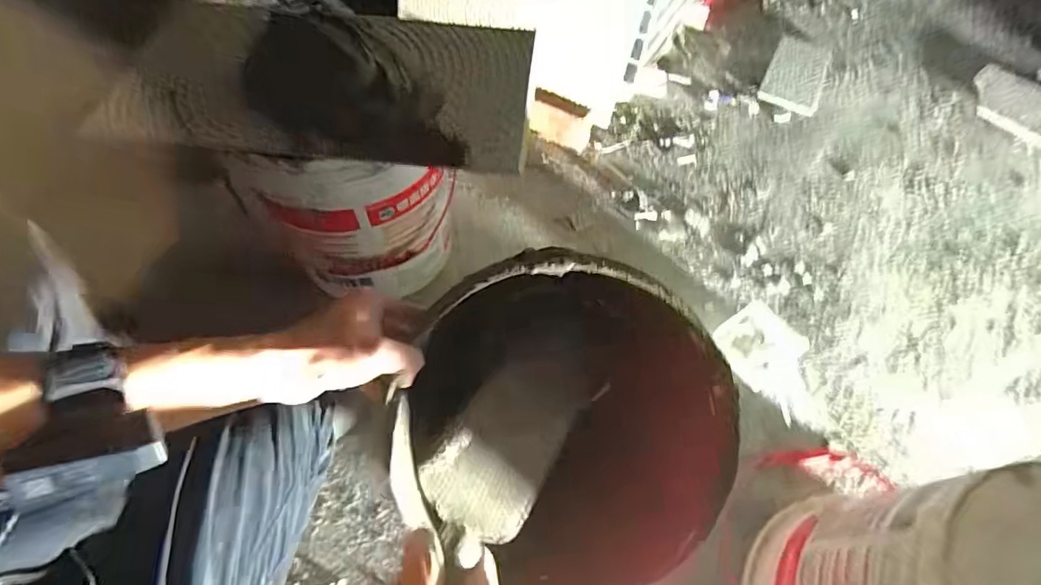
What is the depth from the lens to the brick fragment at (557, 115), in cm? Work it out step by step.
Opposite edges: (531, 109), (590, 132)
Physical span across the line of sight ≈ 13.8 cm
Apparent span = sqrt((590 - 531)^2 + (132 - 109)^2) = 63 px
Focal length ≈ 500 px
Distance from the camera = focal length * physical span / apparent span = 500 * 13.8 / 63 = 109.5 cm
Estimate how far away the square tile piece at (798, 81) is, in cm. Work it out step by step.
Opposite edges: (811, 43), (785, 110)
Physical span across the line of sight ≈ 18.1 cm
Apparent span = sqrt((811 - 785)^2 + (110 - 43)^2) = 72 px
Distance from the camera = focal length * physical span / apparent span = 500 * 18.1 / 72 = 125.7 cm
